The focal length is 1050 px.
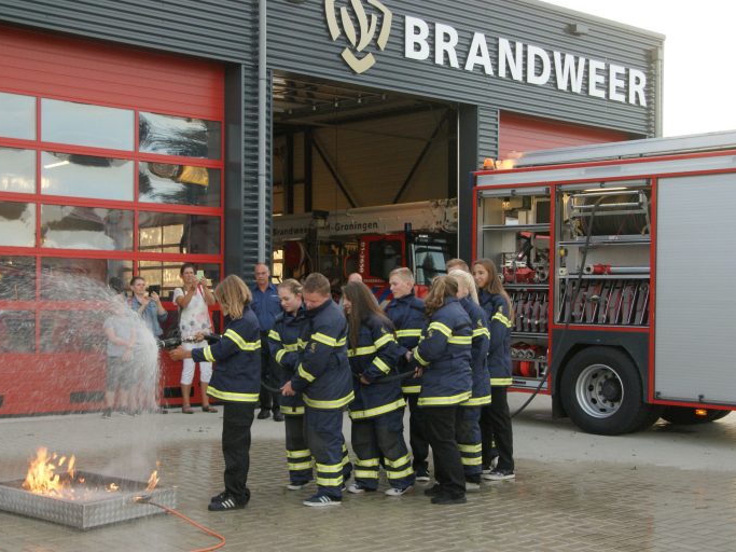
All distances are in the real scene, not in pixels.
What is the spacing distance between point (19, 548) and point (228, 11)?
9456 mm

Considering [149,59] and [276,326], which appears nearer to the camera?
[276,326]

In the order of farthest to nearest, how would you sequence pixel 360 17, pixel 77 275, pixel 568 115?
pixel 568 115, pixel 360 17, pixel 77 275

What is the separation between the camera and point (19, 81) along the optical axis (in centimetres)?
1274

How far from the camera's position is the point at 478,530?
23.1 feet

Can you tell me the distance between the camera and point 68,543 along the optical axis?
6523 mm

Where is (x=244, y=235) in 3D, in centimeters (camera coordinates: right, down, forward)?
(-170, -55, 1441)

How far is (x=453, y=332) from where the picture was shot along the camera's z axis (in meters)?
7.87

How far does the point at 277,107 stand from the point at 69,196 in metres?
10.6

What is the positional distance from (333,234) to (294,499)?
1406 centimetres

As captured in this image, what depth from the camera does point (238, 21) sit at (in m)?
14.4

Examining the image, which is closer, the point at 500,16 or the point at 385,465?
the point at 385,465

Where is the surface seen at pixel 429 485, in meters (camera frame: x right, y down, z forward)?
(0.51, 1.74, 8.74)

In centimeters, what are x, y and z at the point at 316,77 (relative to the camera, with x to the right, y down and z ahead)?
(-75, -288, 1526)

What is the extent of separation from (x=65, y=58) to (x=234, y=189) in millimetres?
2822

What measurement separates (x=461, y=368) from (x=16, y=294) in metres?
6.75

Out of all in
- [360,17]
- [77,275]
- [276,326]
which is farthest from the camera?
[360,17]

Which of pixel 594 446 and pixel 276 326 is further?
pixel 594 446

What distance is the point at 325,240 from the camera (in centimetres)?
2211

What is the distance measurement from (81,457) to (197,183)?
5563 millimetres

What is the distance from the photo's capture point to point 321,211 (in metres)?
22.0

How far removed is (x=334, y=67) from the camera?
1545 centimetres

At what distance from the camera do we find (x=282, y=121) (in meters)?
24.1
